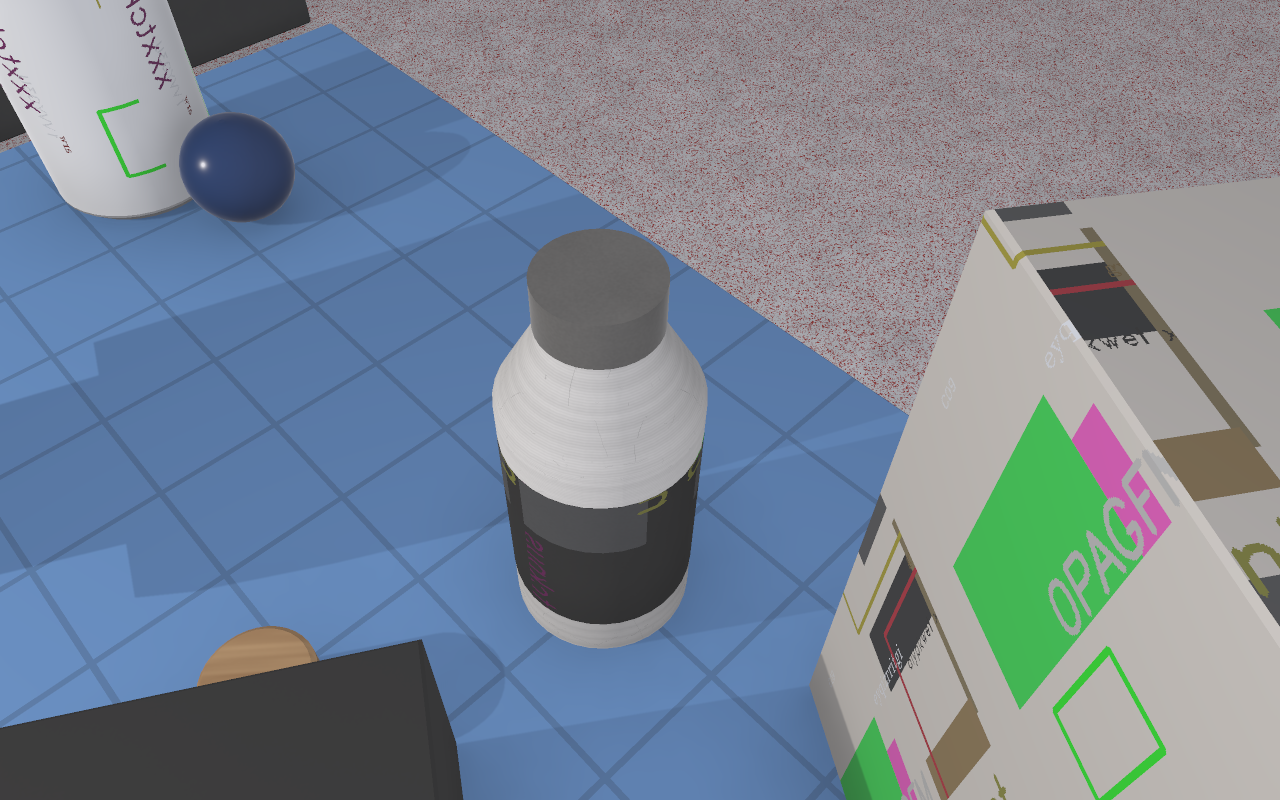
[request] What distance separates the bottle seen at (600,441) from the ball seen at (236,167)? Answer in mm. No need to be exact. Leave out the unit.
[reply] 233
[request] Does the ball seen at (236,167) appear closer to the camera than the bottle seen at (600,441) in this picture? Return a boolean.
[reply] False
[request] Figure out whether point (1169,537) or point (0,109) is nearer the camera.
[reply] point (1169,537)
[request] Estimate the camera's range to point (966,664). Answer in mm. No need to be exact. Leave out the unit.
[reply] 168
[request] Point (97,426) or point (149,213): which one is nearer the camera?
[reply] point (97,426)
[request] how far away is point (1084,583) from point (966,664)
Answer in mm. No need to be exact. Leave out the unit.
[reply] 45
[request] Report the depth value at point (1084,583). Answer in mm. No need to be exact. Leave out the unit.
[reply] 129
